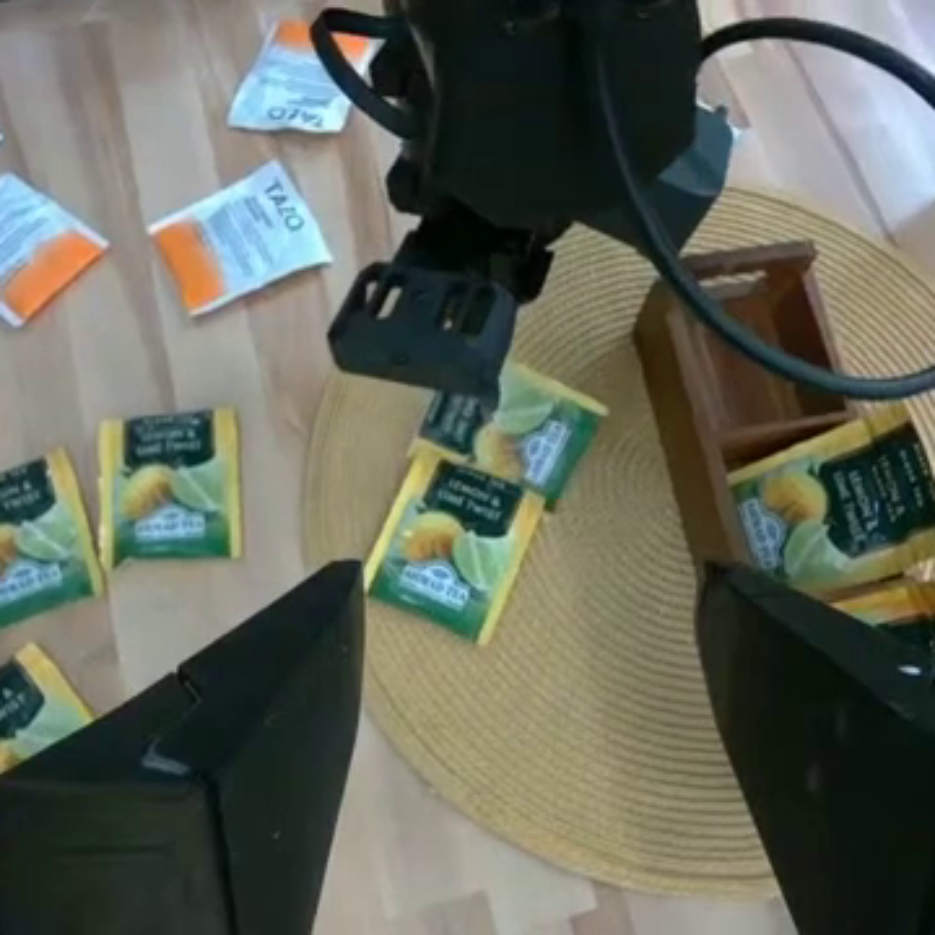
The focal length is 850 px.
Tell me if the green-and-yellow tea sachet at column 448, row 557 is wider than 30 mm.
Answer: Yes
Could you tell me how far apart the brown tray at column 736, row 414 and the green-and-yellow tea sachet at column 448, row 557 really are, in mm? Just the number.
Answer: 155
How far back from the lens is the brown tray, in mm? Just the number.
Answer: 409
